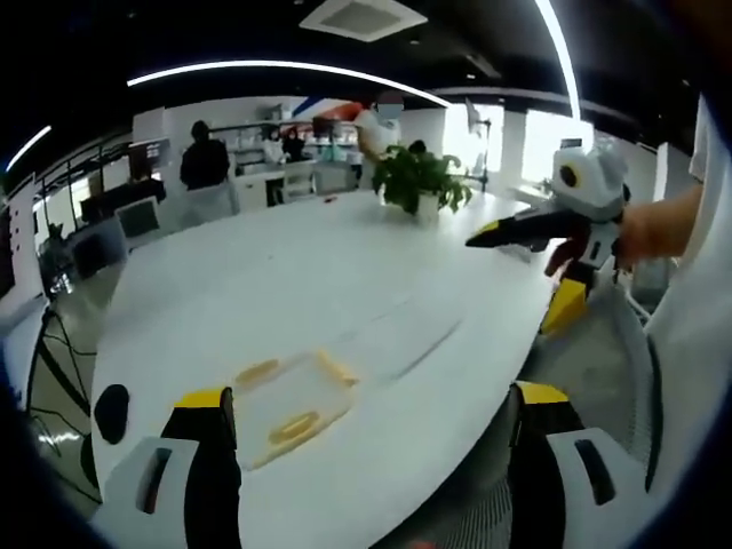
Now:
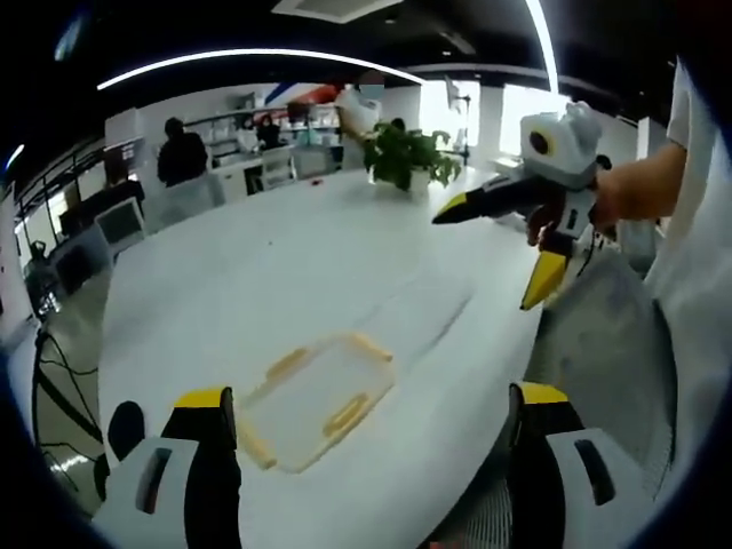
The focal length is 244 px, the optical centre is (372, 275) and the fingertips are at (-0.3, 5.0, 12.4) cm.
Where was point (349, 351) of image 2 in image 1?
[315, 371]
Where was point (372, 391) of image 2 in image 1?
[326, 412]
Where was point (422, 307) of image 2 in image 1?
[403, 332]
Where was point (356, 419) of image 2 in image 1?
[308, 433]
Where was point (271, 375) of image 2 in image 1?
[240, 381]
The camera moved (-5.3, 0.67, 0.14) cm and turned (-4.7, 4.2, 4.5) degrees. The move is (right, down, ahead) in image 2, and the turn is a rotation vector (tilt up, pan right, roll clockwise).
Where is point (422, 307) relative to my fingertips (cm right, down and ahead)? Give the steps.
In image 1: (403, 332)
Lens distortion: small
Without the rotation = (403, 332) rotated by (4.7, -4.2, -4.5) degrees = (388, 309)
Parallax in x = 388 - 422 = -34 px
Pixels from centre = 388 - 372 = 16 px
Depth = (focal length * move right - pixels from centre * move ahead) / parallax = (244 * (-5.3) - 16 * 0.14) / (-34) = (-1293.2 - 2.24) / (-34) = -1295.44 / (-34) = 38.1 cm
Right of the camera: about 8.0 cm
Down from the camera: about 5.0 cm
Offset = (right, down, depth) - fingertips = (8.0, 5.0, 38.1) - (-0.3, 5.0, 12.4) = (8.3, 0.0, 25.7) cm
Between the fingers? no
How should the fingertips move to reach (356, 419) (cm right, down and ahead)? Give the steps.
In image 1: (308, 433)
Lens distortion: too large to triangulate
Depth by eye: about 21.5 cm
Right of the camera: about -1.6 cm
Down from the camera: about 14.5 cm
Offset = (right, down, depth) - fingertips = (-1.6, 14.5, 21.5) - (-0.3, 5.0, 12.4) = (-1.3, 9.5, 9.1) cm
Between the fingers? no
